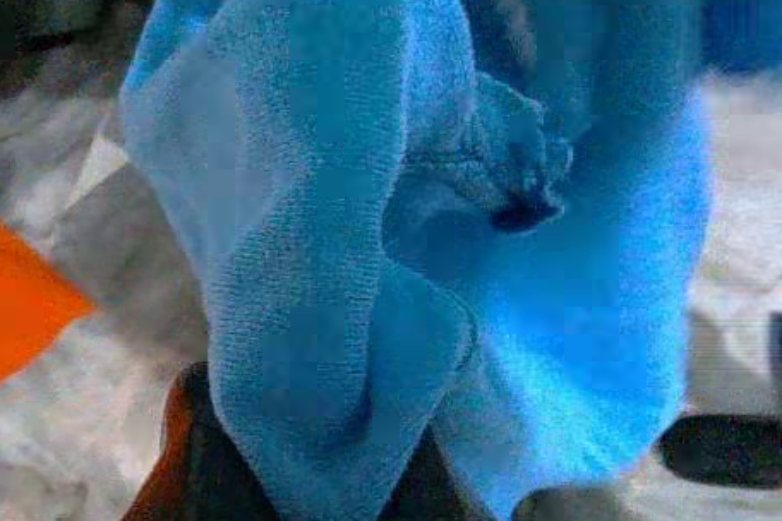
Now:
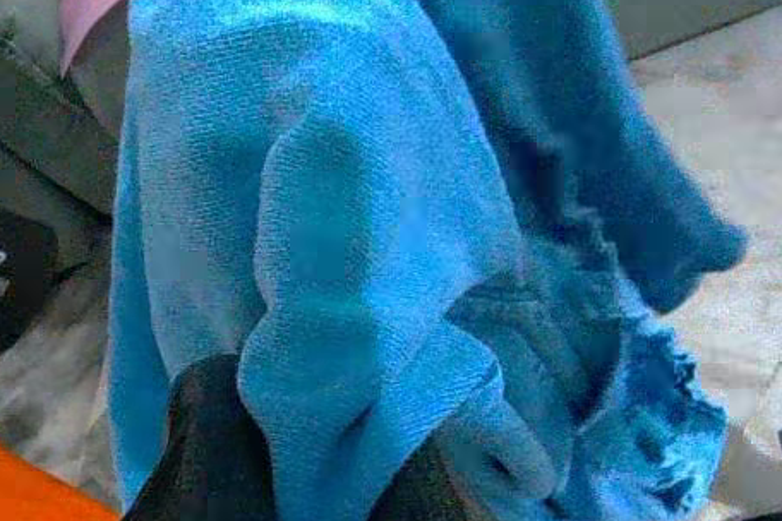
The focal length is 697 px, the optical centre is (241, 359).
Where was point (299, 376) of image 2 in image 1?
moved
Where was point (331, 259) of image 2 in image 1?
moved
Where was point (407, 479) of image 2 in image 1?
on the gripper
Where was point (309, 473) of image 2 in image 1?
moved
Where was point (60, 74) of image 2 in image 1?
out of view
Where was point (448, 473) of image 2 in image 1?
on the gripper
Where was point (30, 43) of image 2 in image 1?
out of view
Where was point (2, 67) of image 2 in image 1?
out of view
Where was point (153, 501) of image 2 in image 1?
on the gripper
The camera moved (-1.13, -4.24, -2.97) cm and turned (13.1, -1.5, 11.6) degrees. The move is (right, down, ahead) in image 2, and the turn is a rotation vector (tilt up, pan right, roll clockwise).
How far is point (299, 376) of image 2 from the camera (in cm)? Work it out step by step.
In image 1: it moved, so can't triangulate
Depth ≈ 6.7 cm
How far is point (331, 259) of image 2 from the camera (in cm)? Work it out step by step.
In image 1: it moved, so can't triangulate
Depth ≈ 7.1 cm
